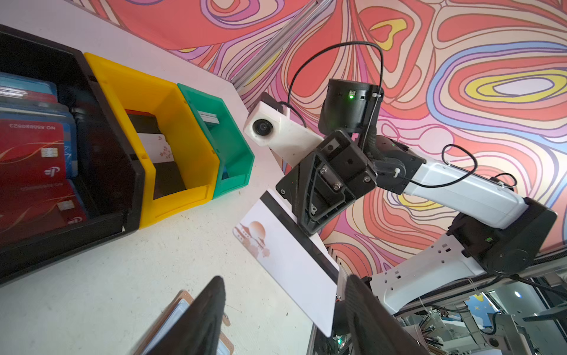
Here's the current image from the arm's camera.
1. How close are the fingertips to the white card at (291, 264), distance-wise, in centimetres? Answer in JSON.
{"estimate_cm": 3.2}
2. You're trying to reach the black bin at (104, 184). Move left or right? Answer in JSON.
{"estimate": "left"}
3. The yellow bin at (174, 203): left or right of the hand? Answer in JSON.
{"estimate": "left"}
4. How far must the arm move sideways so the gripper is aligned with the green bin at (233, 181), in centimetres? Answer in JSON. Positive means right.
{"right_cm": -9.8}
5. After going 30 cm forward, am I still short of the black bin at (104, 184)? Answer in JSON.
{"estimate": false}
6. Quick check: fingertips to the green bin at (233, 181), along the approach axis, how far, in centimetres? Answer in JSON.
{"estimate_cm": 27.2}
